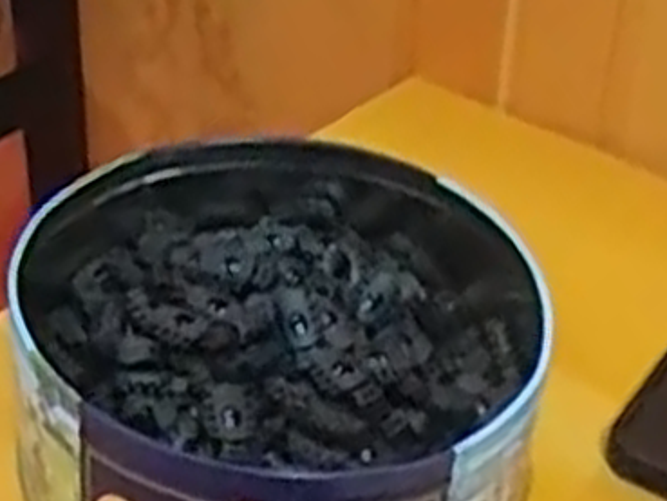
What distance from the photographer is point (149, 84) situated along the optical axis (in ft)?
2.757

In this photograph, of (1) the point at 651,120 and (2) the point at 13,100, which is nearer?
(1) the point at 651,120

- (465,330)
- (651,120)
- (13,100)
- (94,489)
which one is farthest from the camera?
(13,100)

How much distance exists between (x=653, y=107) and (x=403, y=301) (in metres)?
0.228

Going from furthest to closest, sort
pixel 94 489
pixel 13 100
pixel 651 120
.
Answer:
pixel 13 100 → pixel 651 120 → pixel 94 489

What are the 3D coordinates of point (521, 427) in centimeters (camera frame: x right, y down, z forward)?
(5.9, 5.6, 43.7)

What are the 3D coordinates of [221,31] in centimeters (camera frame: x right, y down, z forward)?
(-6.9, -13.5, 82.1)

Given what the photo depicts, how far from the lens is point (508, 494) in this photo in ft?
1.478

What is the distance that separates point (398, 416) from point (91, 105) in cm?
43.4

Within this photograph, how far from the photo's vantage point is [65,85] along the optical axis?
83.2 centimetres

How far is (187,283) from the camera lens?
0.488 metres

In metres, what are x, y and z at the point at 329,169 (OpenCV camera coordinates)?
(-0.002, -0.034, 0.555)

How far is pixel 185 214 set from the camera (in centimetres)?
54.9

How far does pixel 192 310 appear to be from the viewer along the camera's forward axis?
1.559 ft

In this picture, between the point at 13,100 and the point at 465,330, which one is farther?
the point at 13,100

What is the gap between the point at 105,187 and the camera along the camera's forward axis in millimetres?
525

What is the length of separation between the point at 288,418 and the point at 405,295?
0.096 metres

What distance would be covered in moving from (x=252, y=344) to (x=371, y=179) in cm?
14.2

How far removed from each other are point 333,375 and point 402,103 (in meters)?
0.272

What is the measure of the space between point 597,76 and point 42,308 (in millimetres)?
321

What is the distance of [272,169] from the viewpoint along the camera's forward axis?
0.556 metres

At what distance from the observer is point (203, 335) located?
0.463 m

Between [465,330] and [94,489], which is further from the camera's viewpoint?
[465,330]
